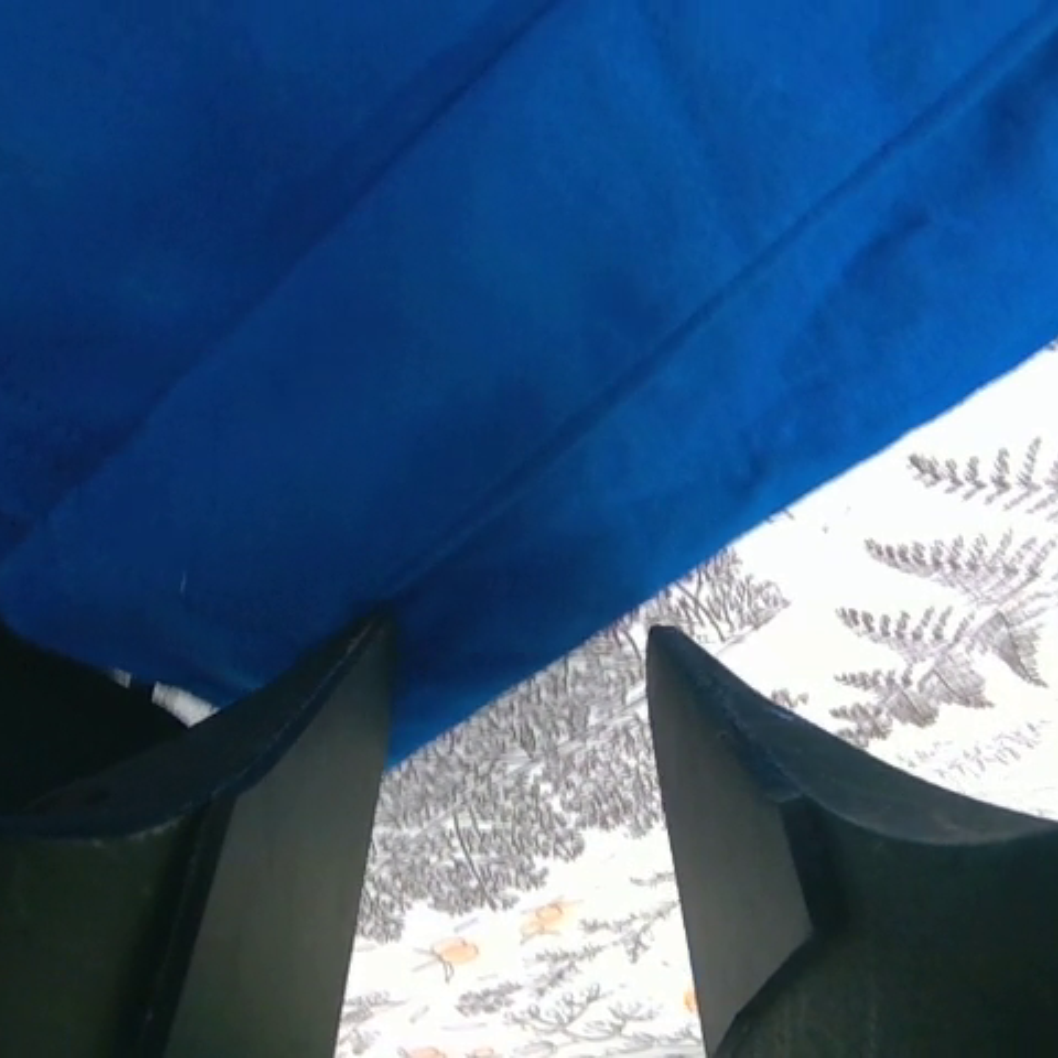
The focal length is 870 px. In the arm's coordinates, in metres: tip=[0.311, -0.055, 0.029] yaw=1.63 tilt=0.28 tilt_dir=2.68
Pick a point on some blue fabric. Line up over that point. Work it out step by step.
Blue fabric: pixel (265, 320)
Spot straight below the gripper: (514, 630)
Offset right in the image ~ -0.034 m
Offset up in the image ~ 0.057 m
Image right, in the arm's axes = (cos(yaw), sin(yaw)) = (cos(1.63), sin(1.63)) = (-0.059, 0.998)
Image up, in the arm's axes = (-sin(yaw), cos(yaw)) = (-0.998, -0.059)
Move = offset right * image right + offset up * image up = -0.034 * (-0.059, 0.998) + 0.057 * (-0.998, -0.059) = (-0.055, -0.037) m
Goal = tip + move = (0.311, -0.055) + (-0.055, -0.037) = (0.256, -0.092) m
Length of the move = sqrt((-0.055)**2 + (-0.037)**2) = 0.066 m
Lined up to begin with (within 0.02 m)? 0.066 >= 0.02, so no
